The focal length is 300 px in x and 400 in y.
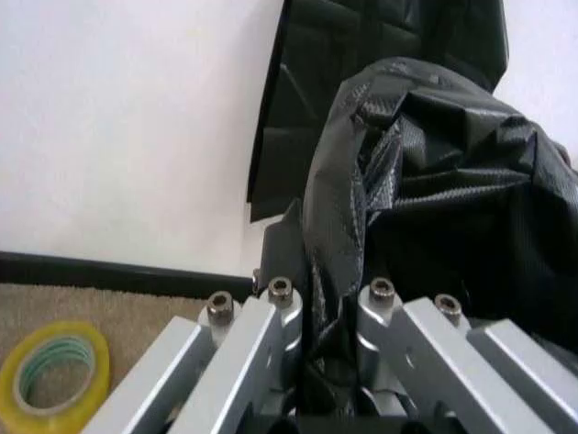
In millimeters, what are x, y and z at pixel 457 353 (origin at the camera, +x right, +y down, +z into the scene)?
(37, 22, 64)

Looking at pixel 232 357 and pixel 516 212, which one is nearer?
pixel 232 357

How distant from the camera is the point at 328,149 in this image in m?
0.119

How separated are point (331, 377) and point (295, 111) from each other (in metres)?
0.316

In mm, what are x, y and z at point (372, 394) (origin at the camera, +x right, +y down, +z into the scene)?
(27, 42, 94)

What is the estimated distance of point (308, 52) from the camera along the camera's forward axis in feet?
1.123

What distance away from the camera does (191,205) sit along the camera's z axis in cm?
47.4

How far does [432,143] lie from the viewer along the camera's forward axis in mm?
123

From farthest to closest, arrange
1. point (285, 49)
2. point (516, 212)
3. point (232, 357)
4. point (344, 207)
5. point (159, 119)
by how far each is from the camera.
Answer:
point (159, 119) > point (285, 49) > point (516, 212) > point (344, 207) > point (232, 357)

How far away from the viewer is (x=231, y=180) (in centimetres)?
46.3

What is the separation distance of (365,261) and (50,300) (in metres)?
0.577

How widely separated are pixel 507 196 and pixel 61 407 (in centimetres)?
49.7

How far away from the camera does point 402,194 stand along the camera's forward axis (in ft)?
0.392

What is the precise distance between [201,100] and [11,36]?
0.202 metres

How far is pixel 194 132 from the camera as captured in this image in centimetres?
41.2

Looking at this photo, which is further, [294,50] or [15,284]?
[15,284]

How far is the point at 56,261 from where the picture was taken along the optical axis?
480 mm

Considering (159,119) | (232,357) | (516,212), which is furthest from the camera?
(159,119)

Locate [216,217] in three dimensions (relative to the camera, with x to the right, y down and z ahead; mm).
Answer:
(-120, 1, 496)

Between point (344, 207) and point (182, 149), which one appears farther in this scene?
point (182, 149)

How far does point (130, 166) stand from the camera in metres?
0.421

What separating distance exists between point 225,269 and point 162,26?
1.076 feet

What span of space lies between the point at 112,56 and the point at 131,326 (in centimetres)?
33.0
